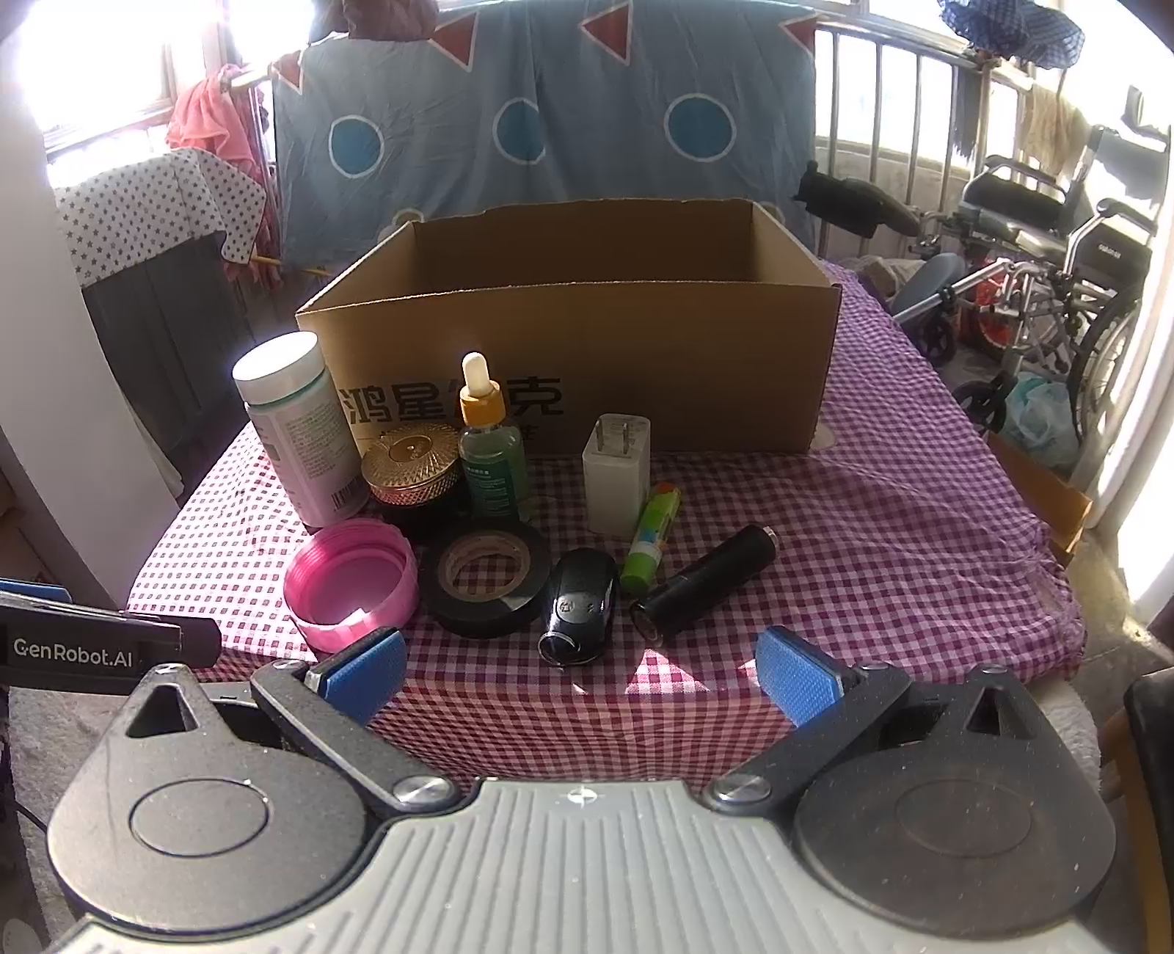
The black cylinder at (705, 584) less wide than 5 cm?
Yes.
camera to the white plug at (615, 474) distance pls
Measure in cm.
~24.9 cm.
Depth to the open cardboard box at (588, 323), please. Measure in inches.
~10.4 in.
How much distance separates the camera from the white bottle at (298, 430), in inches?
~9.8 in.
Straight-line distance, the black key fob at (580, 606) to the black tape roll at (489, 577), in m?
~0.049 m.
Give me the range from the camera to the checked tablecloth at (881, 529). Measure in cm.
~26.2 cm.
